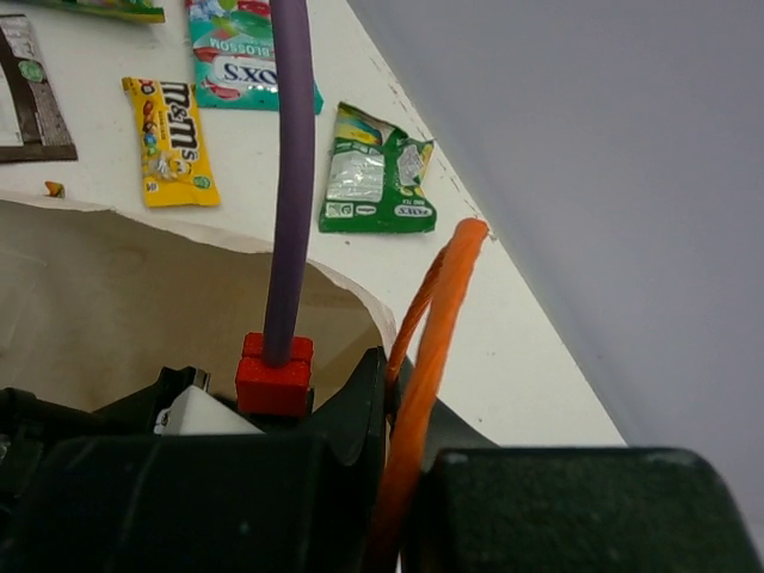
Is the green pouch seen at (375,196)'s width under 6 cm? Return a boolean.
False
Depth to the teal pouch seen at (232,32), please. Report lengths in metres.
Around 0.480 m
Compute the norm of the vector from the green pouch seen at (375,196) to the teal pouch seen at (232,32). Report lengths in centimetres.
Around 22.3 cm
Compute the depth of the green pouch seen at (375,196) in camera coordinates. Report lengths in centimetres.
Around 49.8 cm
